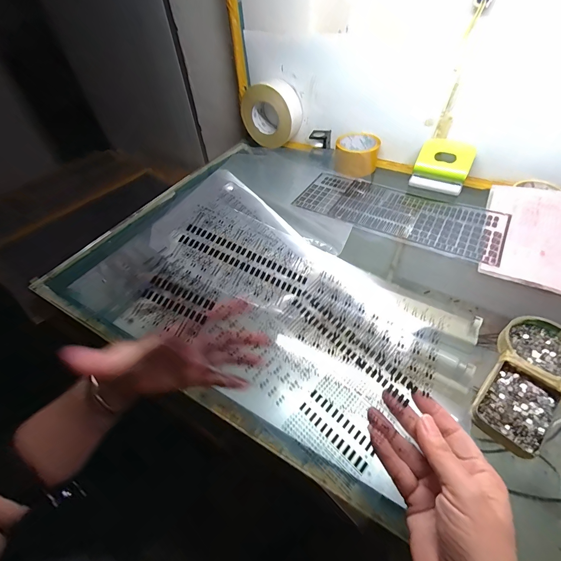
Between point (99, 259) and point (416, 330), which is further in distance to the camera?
point (99, 259)

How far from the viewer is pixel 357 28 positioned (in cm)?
72.9

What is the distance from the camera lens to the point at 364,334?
0.285 m

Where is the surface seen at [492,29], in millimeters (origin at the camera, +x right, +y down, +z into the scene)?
(422, -501, 586)

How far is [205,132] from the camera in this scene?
103.0 cm

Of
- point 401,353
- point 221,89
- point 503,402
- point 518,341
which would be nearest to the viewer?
point 401,353

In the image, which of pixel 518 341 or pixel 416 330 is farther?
pixel 518 341

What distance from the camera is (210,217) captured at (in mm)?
314

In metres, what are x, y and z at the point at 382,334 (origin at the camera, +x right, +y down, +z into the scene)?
(0.099, 0.053, 0.286)

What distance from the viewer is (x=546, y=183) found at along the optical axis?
570 mm

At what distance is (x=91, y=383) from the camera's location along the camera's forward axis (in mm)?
308

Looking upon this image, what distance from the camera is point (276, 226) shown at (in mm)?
320

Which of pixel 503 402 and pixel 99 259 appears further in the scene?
pixel 99 259

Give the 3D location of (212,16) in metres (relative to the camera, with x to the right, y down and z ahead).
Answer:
(-0.177, -0.690, 0.766)

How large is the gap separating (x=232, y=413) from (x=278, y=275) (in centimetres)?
17.5

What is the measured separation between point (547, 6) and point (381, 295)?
67.9cm

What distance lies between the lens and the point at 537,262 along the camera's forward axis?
1.507 feet

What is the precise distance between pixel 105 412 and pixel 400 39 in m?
1.047

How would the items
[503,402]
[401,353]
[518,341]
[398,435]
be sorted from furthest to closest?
[518,341]
[503,402]
[401,353]
[398,435]

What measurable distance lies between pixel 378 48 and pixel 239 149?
447 mm

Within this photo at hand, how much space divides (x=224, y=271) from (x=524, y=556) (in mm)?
515

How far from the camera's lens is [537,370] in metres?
0.328

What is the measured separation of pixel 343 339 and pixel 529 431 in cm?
21.4
